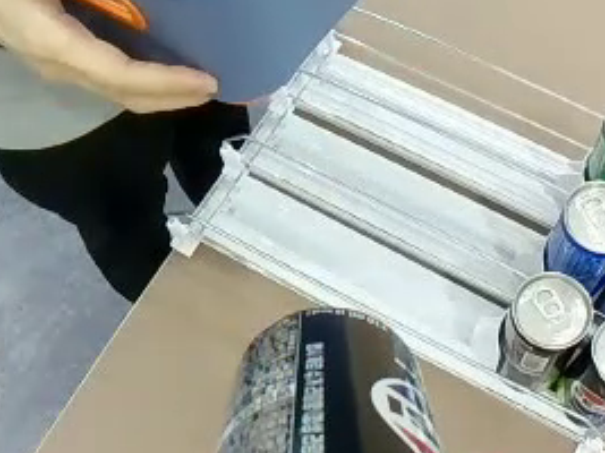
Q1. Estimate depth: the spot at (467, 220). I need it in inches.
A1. ~25.7 in

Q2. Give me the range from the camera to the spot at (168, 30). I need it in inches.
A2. ~15.5 in

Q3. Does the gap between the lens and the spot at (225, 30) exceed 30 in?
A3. no

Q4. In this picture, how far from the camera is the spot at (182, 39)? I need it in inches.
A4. ~15.7 in

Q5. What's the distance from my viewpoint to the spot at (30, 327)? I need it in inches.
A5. ~63.6 in

